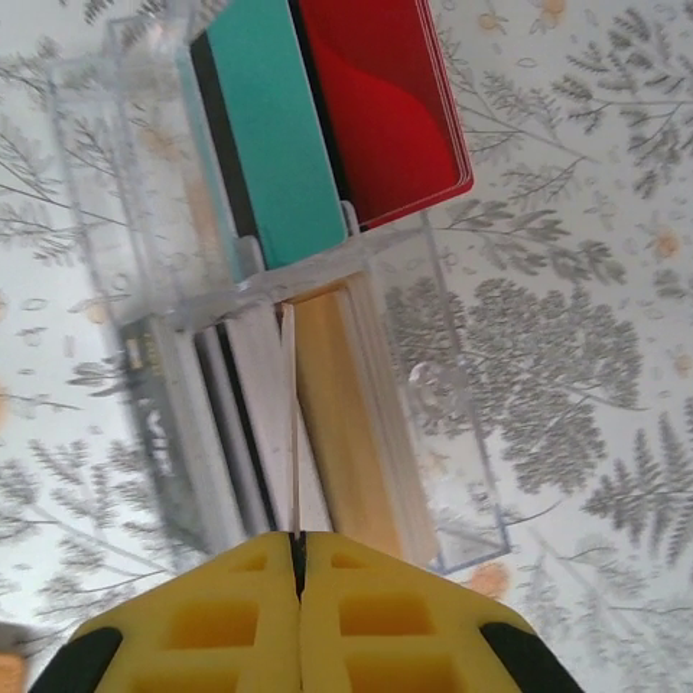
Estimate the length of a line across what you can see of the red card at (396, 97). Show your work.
Real span ≈ 3.5 cm
Edges: (328, 116), (448, 84)
Apparent span = sqrt((448 - 328)^2 + (116 - 84)^2) = 124 px
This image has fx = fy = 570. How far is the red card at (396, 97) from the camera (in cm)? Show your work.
Distance from the camera = focal length * real span / apparent span = 570 * 3.5 / 124 = 16.1 cm
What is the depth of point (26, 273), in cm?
22.9
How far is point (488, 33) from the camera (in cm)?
28.6
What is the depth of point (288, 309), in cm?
17.1
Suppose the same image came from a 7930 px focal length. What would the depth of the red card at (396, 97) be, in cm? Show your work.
Distance from the camera = focal length * real span / apparent span = 7930 * 3.5 / 124 = 223.8 cm
